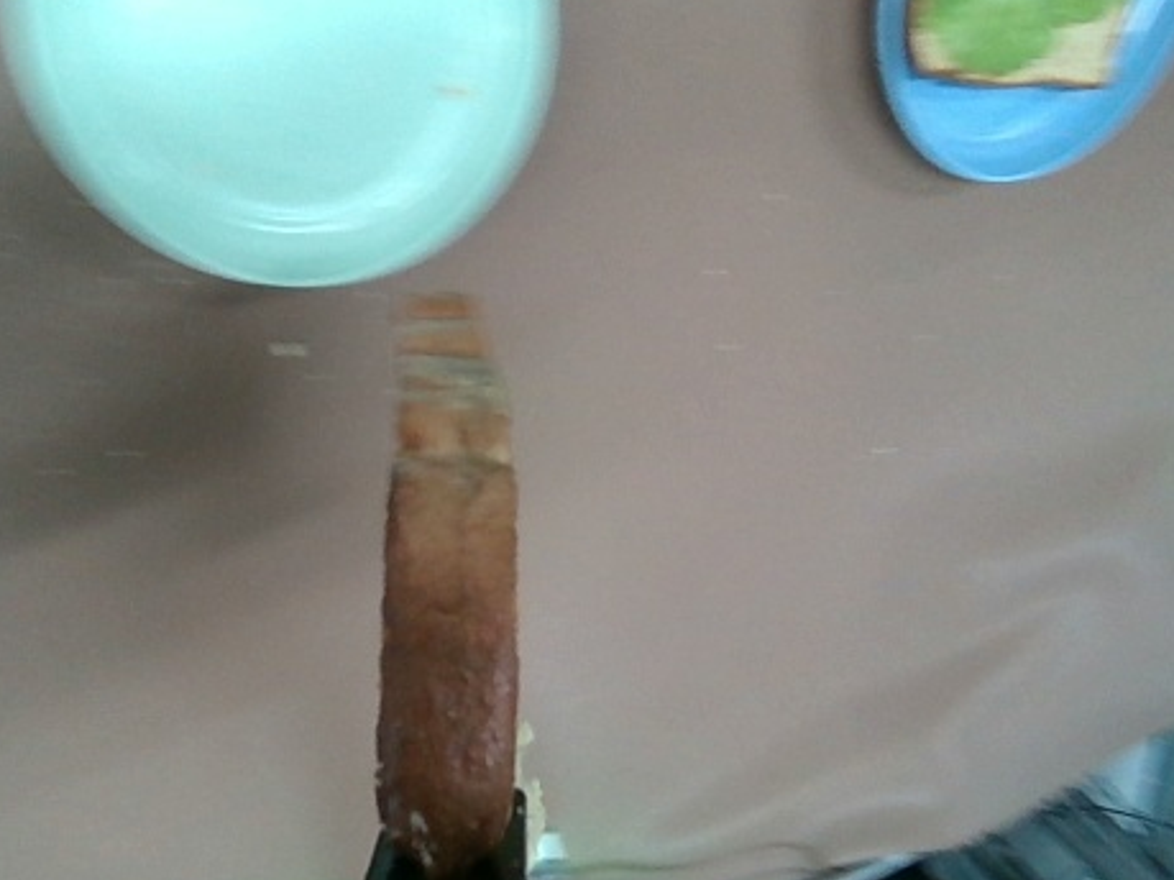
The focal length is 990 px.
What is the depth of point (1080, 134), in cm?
53.1
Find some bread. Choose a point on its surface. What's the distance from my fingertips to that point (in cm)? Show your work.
Where the fingertips would meet: pixel (454, 843), depth ~ 16.4 cm
Bread: pixel (448, 668), depth ~ 13.0 cm
Ahead = object depth - fingertip depth = 13.0 - 16.4 = -3.4 cm
Right of the fingertips ~ 0.1 cm
Down from the fingertips ~ -3.6 cm
Distance = sqrt(ahead**2 + right**2 + down**2) = sqrt((-3.4)**2 + 0.1**2 + (-3.6)**2) = 5.0 cm
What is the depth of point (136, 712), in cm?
52.2
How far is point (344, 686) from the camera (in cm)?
55.9
